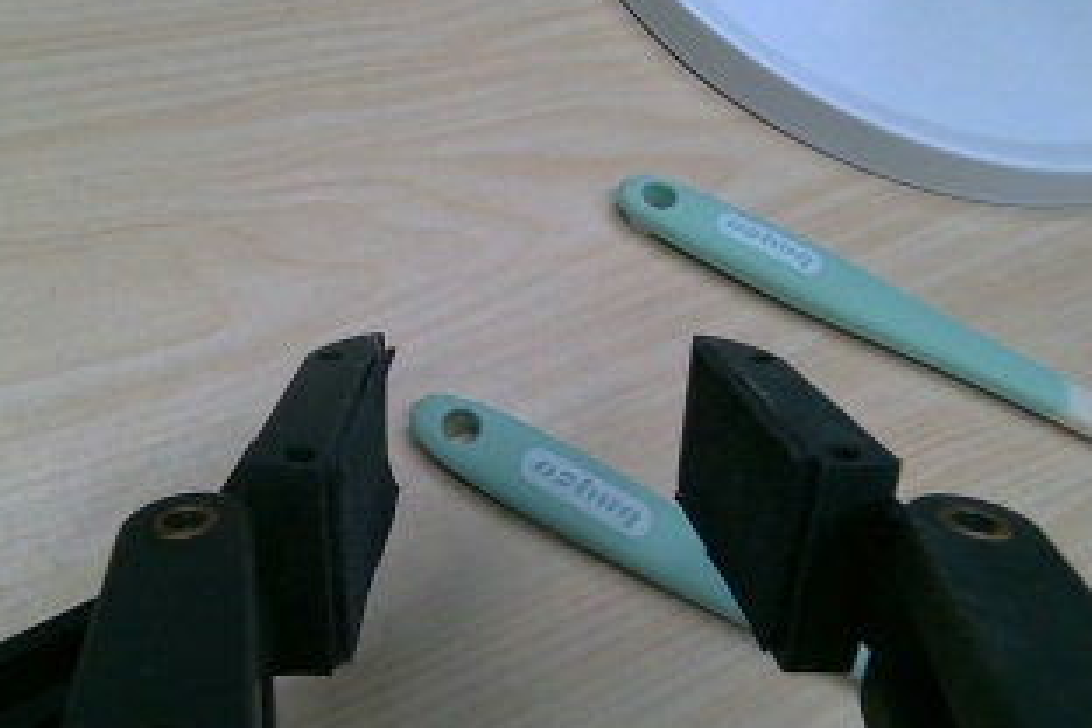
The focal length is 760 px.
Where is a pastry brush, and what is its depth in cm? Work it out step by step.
Position in the image: (572, 495)
Edges: (570, 537), (608, 466)
Apparent size = sqrt((608 - 570)**2 + (537 - 466)**2) = 81 px
True size ~ 1.4 cm
Distance from the camera = focal length * true size / apparent size = 760 * 1.4 / 81 = 13.1 cm
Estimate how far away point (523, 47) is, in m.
0.196
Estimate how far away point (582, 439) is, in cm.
14.5
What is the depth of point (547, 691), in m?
0.122
